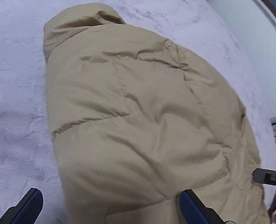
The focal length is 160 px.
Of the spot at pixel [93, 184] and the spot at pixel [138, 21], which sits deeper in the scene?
The spot at pixel [138, 21].
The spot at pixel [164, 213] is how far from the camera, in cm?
10.4 centimetres.
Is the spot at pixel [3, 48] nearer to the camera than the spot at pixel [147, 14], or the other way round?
The spot at pixel [3, 48].
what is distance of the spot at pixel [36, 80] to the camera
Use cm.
20.2 centimetres.
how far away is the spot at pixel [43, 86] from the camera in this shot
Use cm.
20.4 centimetres.
